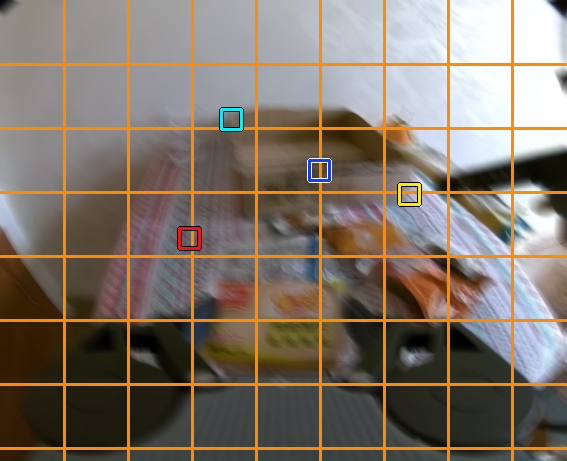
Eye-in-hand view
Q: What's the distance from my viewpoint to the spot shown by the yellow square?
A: 405 mm
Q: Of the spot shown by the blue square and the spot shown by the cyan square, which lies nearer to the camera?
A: The spot shown by the blue square
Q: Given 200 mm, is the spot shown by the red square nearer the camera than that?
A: No
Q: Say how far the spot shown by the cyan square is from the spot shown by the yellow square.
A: 336 mm
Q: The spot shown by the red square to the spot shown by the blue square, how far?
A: 177 mm
